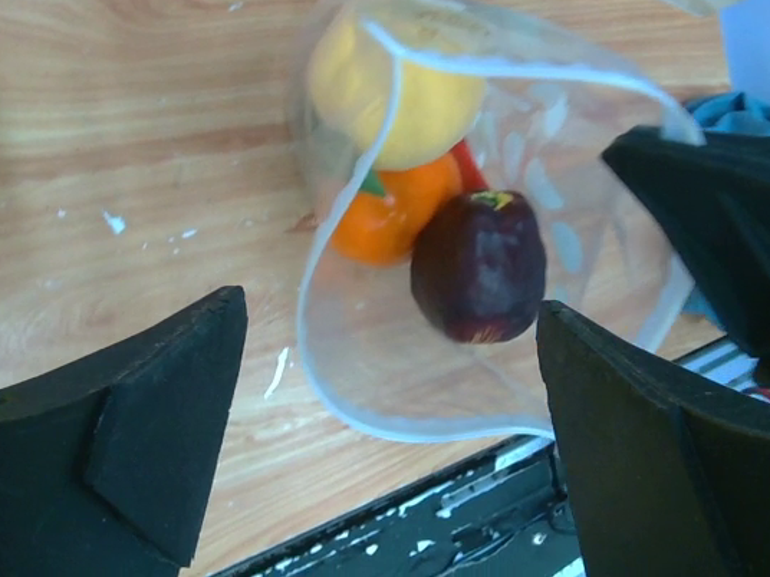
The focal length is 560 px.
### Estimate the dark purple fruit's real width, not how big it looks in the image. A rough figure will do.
roughly 3 inches

